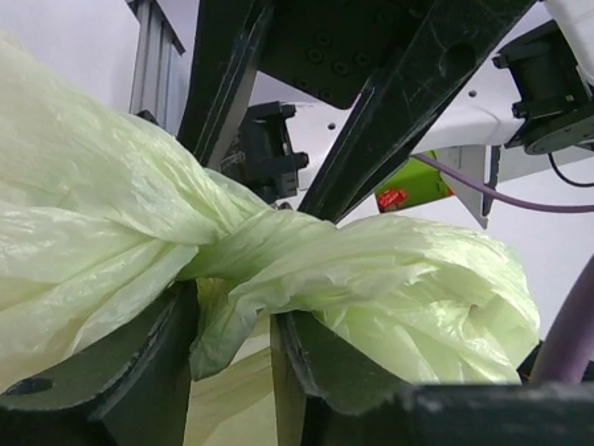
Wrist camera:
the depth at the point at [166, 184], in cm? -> It's roughly 12.2 cm from the lens.
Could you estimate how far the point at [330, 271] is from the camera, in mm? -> 114 mm or so.
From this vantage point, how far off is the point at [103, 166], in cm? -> Looks like 11.5 cm.
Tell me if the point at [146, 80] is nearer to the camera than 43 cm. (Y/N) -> N
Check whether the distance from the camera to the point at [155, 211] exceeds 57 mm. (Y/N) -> Y
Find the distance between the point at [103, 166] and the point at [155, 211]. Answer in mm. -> My estimate is 15 mm.
